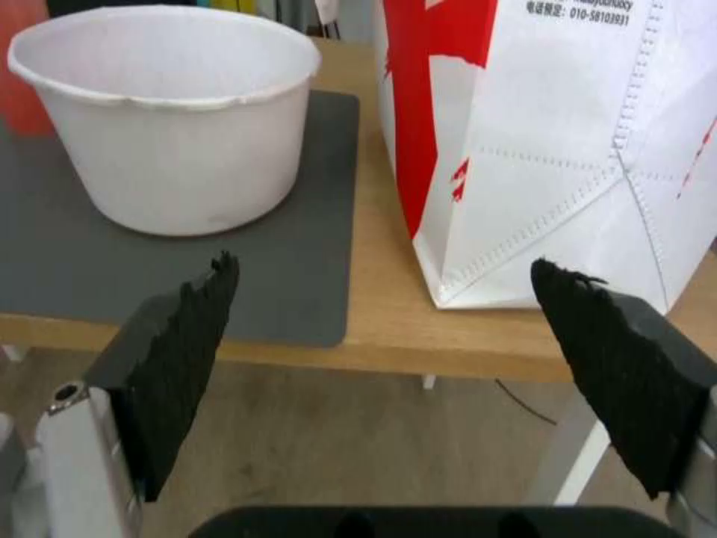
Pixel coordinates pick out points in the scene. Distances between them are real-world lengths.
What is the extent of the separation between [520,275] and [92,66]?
1.331 ft

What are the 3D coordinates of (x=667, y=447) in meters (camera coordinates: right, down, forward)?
(0.065, 0.028, 0.076)

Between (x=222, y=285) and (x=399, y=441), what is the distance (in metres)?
1.065

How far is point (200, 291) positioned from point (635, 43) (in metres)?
0.243

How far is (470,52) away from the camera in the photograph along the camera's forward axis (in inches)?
8.28

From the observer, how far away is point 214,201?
28.8cm

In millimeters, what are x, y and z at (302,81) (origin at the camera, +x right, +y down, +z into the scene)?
(-44, -112, 287)

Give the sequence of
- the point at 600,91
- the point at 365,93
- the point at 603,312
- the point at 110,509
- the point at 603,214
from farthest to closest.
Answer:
the point at 365,93, the point at 603,214, the point at 600,91, the point at 603,312, the point at 110,509

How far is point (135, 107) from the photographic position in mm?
229

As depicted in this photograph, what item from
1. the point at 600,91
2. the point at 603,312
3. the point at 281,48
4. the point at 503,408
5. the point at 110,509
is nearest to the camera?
the point at 110,509

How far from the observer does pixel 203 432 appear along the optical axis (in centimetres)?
104.0

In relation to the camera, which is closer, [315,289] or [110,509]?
[110,509]

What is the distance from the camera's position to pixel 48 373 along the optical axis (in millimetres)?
1095

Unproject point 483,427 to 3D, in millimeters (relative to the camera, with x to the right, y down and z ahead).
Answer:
(399, 377, 1161)

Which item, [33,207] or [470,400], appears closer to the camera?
[33,207]

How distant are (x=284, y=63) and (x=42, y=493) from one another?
1.238ft

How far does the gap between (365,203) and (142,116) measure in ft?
0.681

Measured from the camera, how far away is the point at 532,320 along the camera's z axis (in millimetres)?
286

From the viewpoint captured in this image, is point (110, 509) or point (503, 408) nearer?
point (110, 509)

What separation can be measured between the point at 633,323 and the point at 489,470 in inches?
44.11

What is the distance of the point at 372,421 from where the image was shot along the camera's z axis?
1.124 metres

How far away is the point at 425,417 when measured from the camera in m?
1.159

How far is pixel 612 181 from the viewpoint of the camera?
23.3 centimetres
